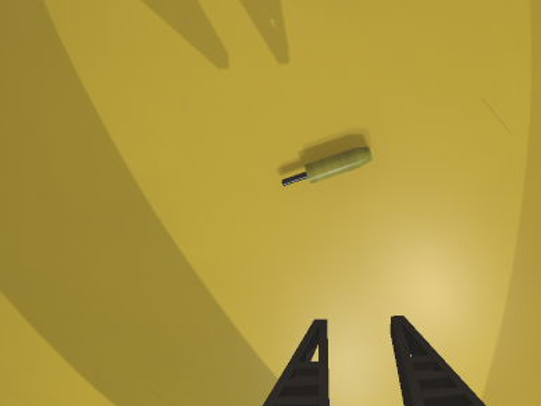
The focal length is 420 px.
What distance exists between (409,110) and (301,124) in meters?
0.06

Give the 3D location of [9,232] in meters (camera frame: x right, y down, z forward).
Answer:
(-0.179, 0.020, 0.253)

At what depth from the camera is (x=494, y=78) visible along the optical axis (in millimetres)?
189

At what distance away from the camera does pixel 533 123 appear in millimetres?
195

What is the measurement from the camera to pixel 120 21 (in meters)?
0.20

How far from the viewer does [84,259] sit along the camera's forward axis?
0.832 feet

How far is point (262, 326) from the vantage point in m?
0.26

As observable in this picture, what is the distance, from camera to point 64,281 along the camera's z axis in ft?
0.86

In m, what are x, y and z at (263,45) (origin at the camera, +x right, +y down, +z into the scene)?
(-0.005, -0.076, 0.196)

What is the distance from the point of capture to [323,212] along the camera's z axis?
0.742 ft

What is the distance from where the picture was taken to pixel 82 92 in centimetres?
21.3
